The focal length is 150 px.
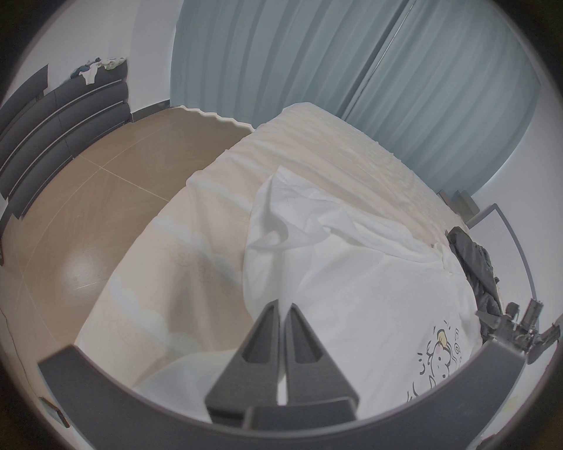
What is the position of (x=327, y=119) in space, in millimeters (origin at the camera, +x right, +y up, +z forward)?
(217, 484, 599)

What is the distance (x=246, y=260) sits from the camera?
4.92 inches

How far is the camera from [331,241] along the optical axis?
164 millimetres

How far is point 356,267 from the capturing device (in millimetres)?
156

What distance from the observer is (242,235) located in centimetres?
14.0

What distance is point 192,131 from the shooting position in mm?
945

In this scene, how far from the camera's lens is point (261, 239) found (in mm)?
137

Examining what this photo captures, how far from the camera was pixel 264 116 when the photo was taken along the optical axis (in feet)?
3.760

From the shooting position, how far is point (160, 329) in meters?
0.075

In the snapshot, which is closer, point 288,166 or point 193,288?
point 193,288

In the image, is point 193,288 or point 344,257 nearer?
point 193,288

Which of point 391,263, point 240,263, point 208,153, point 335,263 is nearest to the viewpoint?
point 240,263

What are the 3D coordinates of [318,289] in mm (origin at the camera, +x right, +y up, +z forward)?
(35, -60, 129)

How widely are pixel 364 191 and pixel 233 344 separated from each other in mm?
328

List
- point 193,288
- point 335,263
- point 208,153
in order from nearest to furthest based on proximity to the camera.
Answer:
point 193,288
point 335,263
point 208,153

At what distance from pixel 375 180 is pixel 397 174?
0.977 ft

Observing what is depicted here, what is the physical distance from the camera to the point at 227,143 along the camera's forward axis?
98.2cm

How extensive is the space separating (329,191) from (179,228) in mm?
216

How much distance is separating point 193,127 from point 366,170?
127.5 cm

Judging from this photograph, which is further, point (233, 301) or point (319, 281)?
point (319, 281)

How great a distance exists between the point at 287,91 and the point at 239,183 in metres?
1.237

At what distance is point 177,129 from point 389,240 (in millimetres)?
1402

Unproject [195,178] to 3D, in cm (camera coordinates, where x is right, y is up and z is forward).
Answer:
(-11.6, 6.3, 18.6)
